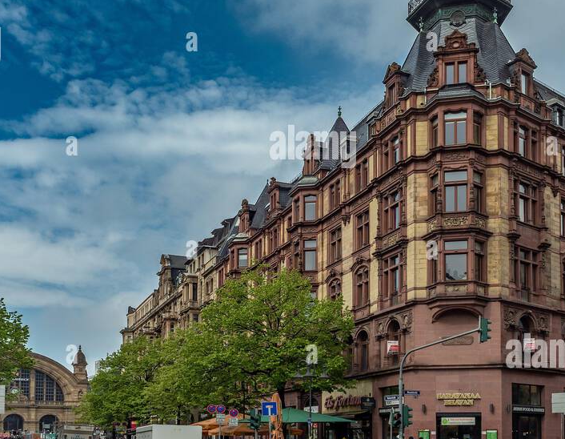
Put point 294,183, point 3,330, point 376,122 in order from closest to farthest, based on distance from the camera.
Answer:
point 3,330, point 376,122, point 294,183

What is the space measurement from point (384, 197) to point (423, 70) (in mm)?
7922

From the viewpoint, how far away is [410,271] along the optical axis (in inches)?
2019

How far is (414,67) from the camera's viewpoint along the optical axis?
57630mm

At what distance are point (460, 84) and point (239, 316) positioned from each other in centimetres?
1739

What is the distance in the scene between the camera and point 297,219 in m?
69.3

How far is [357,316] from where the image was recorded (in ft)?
194

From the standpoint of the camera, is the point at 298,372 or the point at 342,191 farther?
the point at 342,191

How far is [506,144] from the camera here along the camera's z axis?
168 feet

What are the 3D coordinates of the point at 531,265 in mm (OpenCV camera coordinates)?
(13652, 2519, 52347)

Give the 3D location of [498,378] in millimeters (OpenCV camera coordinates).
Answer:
(10834, 7968, 48259)

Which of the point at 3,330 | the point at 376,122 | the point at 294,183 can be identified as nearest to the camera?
the point at 3,330

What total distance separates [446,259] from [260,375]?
11902 millimetres

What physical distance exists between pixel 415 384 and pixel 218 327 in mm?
11513

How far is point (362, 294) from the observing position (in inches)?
2315

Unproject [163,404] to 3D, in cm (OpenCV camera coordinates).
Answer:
(-856, 1337, 7035)

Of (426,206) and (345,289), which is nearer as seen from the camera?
(426,206)

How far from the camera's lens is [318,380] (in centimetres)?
5204

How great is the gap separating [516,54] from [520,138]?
548 cm

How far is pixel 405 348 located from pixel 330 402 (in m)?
11.5

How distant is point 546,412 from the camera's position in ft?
167

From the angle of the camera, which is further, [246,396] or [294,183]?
[294,183]

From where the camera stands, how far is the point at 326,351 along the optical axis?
177 feet
